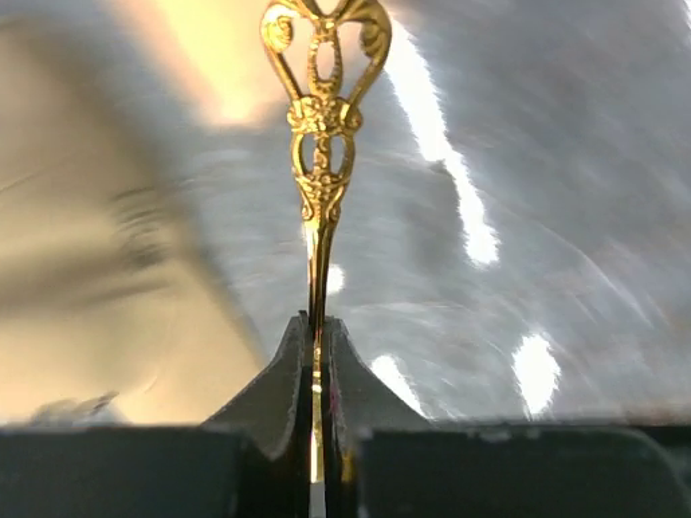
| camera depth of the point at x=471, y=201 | 0.20 meters |
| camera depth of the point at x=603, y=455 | 0.03 meters |
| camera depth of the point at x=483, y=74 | 0.17 meters |
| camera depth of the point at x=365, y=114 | 0.20 meters |
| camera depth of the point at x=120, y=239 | 0.24 meters |
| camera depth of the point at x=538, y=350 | 0.22 meters |
